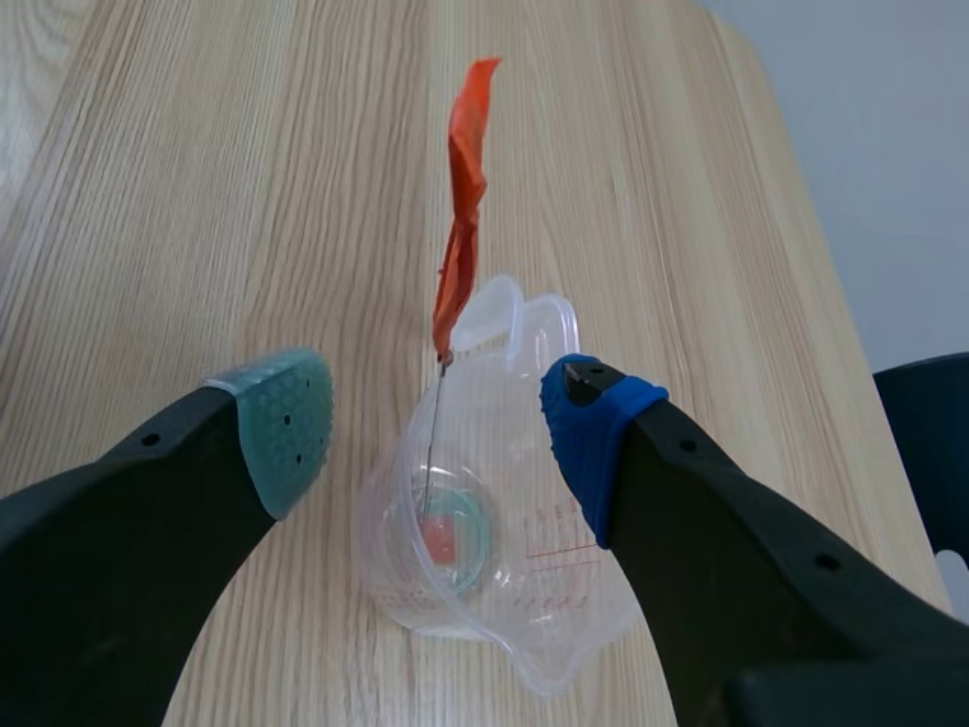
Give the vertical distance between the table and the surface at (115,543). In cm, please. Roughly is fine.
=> 14 cm.
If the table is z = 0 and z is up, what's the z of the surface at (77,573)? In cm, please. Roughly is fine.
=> 14 cm.
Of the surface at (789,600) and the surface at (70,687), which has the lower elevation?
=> The surface at (70,687).
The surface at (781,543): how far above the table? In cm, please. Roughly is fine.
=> 19 cm.
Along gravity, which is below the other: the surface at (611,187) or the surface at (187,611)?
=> The surface at (611,187).
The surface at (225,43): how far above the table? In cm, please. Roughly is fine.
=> 0 cm.
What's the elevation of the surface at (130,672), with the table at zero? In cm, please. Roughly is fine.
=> 13 cm.
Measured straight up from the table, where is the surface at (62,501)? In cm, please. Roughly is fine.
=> 15 cm.
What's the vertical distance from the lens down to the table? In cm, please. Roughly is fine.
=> 24 cm.
